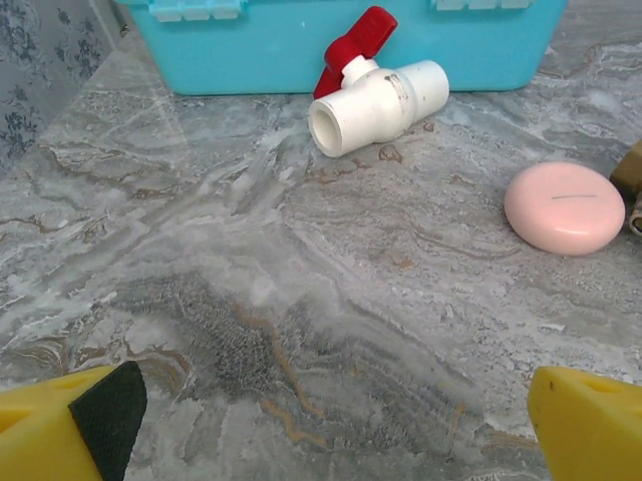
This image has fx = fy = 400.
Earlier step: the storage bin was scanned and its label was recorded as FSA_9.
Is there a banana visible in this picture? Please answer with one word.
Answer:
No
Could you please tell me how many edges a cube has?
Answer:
Twelve edges
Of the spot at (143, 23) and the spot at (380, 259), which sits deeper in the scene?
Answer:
the spot at (143, 23)
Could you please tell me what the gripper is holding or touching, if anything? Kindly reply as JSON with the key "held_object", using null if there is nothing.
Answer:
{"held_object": null}
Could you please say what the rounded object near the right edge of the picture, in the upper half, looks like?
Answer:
A smooth pink disc
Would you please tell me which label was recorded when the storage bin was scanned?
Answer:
FSA_9
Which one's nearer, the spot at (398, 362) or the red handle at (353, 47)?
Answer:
the spot at (398, 362)
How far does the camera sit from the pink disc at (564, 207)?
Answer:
17.1 cm
